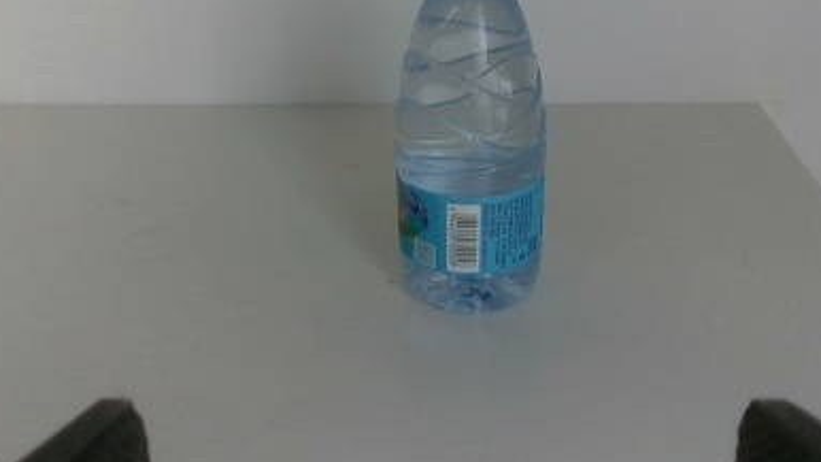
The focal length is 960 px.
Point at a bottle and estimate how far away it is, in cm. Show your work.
Pixel: (471, 107)
Opposite edges: (396, 116), (543, 116)
Span in the image = 543 − 396 = 147 px
True span ≈ 5.9 cm
Distance from the camera = focal length × true span ÷ span in the image = 960 × 5.9 ÷ 147 = 38.5 cm
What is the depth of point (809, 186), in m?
0.521
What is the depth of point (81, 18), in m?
0.617
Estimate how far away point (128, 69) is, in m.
0.633
